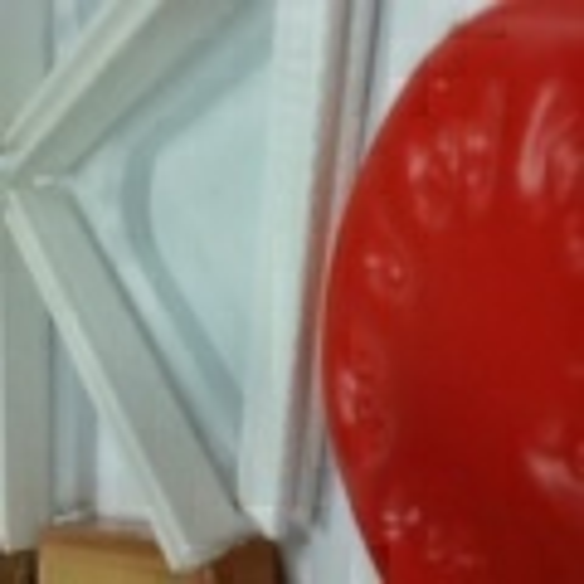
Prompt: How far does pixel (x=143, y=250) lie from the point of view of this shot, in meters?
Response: Its depth is about 0.137m.

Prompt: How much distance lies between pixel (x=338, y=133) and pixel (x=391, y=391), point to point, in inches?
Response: Estimated: 1.3in.

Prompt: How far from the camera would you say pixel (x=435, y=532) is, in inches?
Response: About 3.1in from the camera.

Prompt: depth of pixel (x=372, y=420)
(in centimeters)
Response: Close to 8.9cm.

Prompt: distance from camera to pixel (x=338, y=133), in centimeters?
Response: Roughly 9.4cm from the viewpoint.

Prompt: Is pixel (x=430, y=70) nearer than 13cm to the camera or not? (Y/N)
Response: Y

